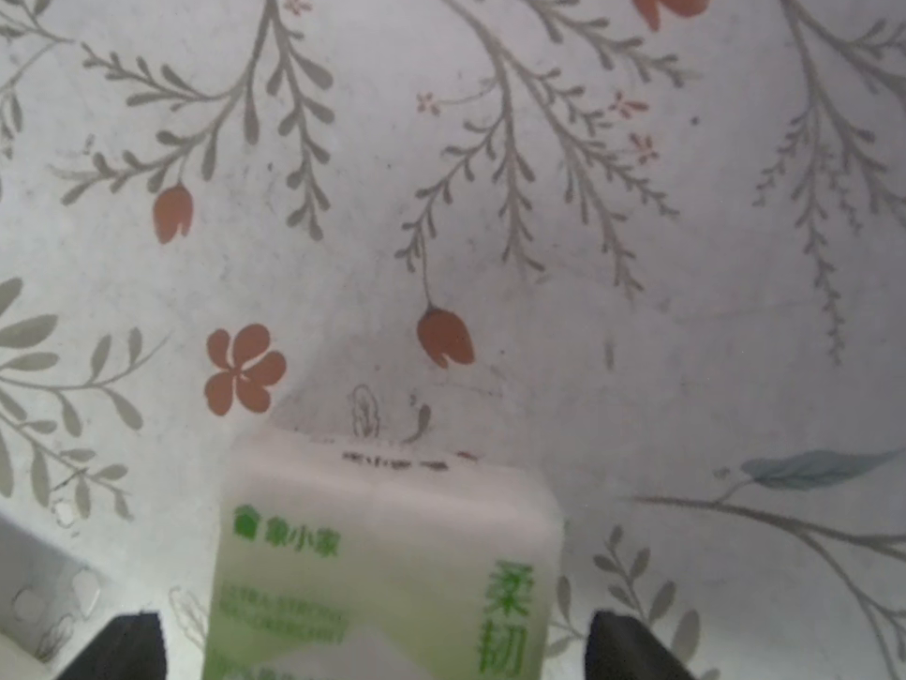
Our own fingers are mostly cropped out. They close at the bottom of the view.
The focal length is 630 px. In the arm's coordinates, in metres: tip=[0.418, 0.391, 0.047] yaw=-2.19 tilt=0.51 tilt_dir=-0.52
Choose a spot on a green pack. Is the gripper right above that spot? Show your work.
Green pack: pixel (370, 652)
Where the gripper would land: (376, 656)
Offset right in the image ~ 0.000 m
Offset up in the image ~ 0.002 m
Image right, in the arm's axes = (cos(yaw), sin(yaw)) = (cos(-2.19), sin(-2.19)) = (-0.580, -0.814)
Image up, in the arm's axes = (-sin(yaw), cos(yaw)) = (0.814, -0.580)
Move = offset right * image right + offset up * image up = 0.000 * (-0.580, -0.814) + 0.002 * (0.814, -0.580) = (0.002, -0.001) m
Target = tip + move = (0.418, 0.391) + (0.002, -0.001) = (0.420, 0.390) m
Length of the move = sqrt(0.002**2 + (-0.001)**2) = 0.002 m
Lined up (within 0.02 m)? 0.002 < 0.02, so yes
